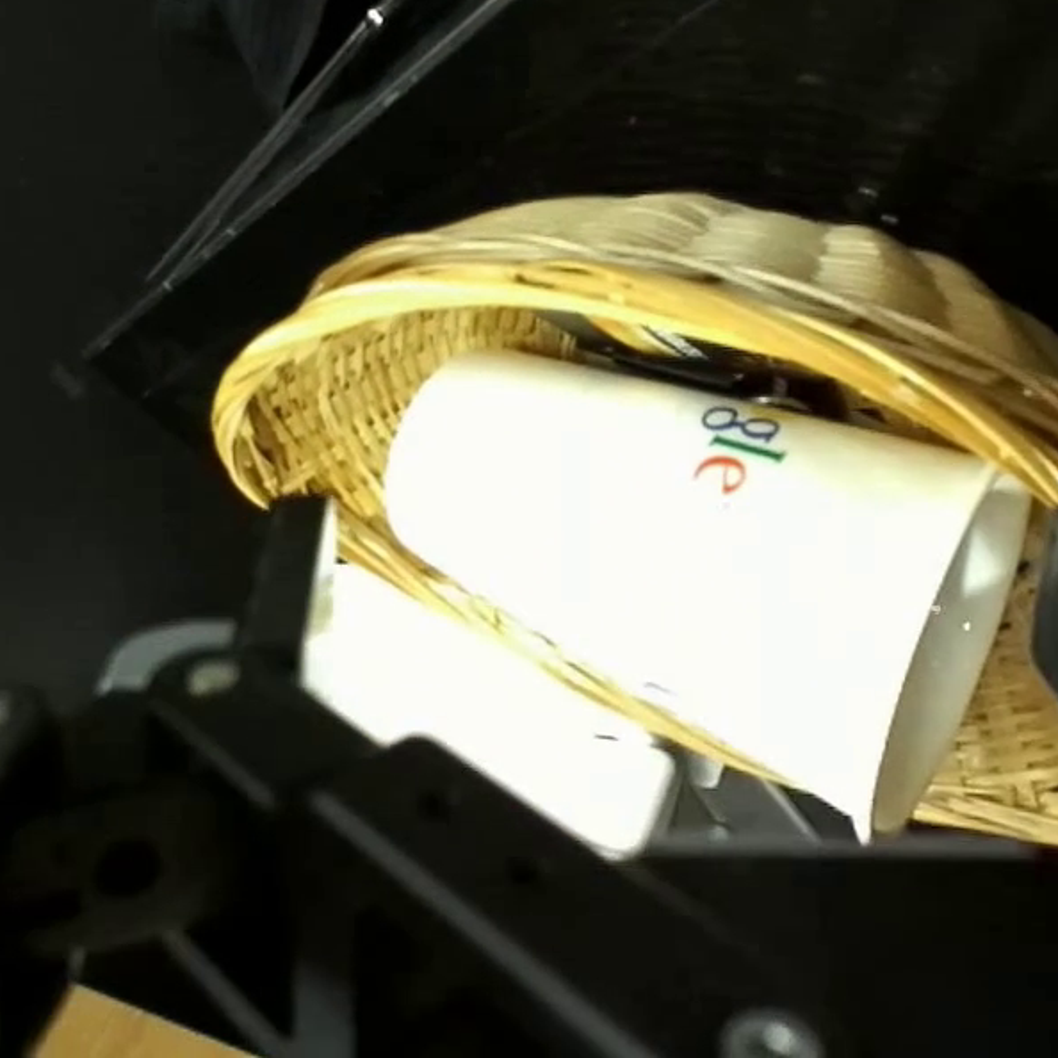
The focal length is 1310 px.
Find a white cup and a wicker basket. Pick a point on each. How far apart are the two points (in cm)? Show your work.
White cup: pixel (752, 556), depth ≈ 26.1 cm
Wicker basket: pixel (862, 312), depth ≈ 24.1 cm
Difference in the image plane ≈ 5.0 cm
Depth difference = 26.1 − 24.1 = 2.0 cm
Distance = √(difference in the image plane² + depth difference²) = √(5.0² + 2.0²) = 5.4 cm
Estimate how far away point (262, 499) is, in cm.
33.8
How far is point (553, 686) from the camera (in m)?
0.406
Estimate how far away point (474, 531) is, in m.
0.304
